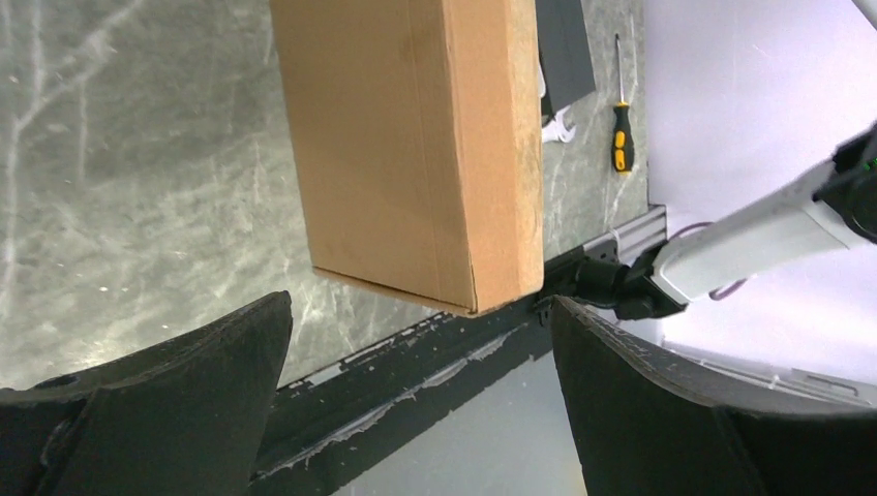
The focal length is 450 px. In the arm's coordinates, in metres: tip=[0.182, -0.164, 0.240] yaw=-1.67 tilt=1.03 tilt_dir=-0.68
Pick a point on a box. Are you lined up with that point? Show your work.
Box: pixel (410, 72)
Spot straight below the gripper: (212, 251)
Offset right in the picture: about 0.055 m
Offset up in the picture: about 0.102 m
Picture right, in the arm's axes = (cos(yaw), sin(yaw)) = (cos(-1.67), sin(-1.67)) = (-0.099, -0.995)
Picture up, in the arm's axes = (-sin(yaw), cos(yaw)) = (0.995, -0.099)
Move = offset right * picture right + offset up * picture up = 0.055 * (-0.099, -0.995) + 0.102 * (0.995, -0.099) = (0.096, -0.065) m
New position = tip + move = (0.182, -0.164) + (0.096, -0.065) = (0.278, -0.229) m
Distance to move = sqrt(0.096^2 + (-0.065)^2) = 0.116 m
Lined up (within 0.02 m)? 0.116 >= 0.02, so no
